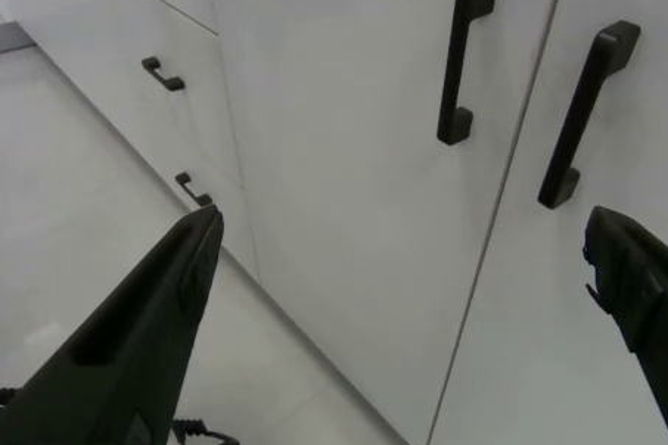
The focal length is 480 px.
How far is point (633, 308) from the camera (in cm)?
9.9
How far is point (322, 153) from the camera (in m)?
0.493
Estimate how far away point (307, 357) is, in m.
0.846
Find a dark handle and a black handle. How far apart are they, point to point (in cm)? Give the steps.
Dark handle: at (182, 179), depth ≈ 86.1 cm
Black handle: at (615, 41), depth ≈ 20.2 cm
Difference in the image plane ≈ 44.6 cm
Depth difference = 86.1 − 20.2 = 65.9 cm
Total distance = √(difference in the image plane² + depth difference²) = √(44.6² + 65.9²) = 79.6 cm
